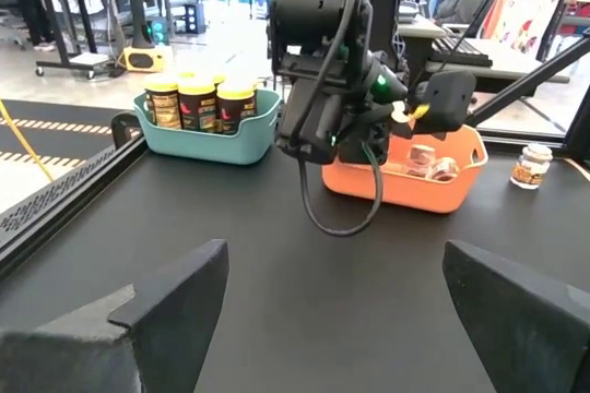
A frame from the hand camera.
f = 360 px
[request] If this photo were printed on thin paper and viewed from the back against a light, which side would the jar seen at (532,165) be on, right or left?
A) right B) left
[reply] B)
[request] In a selfie-style mirrored version of this photo, is the orange tray seen at (411,191) on the left side?
A) yes B) no
[reply] A)
[request] If this photo were flipped vertically, which side would the jar be on, left or right?
A) left B) right
[reply] B)
